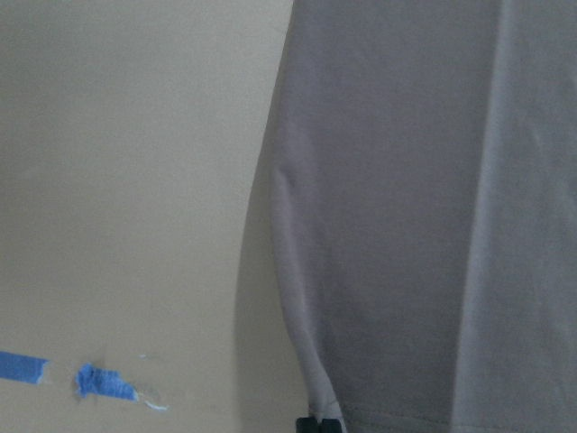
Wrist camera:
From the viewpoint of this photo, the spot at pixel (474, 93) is 8.5 inches away.
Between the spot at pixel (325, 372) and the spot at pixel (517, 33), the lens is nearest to the spot at pixel (325, 372).
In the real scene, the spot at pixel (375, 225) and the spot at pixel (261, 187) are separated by 2.3 inches, point to point.
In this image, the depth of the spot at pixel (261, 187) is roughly 7.6 inches.
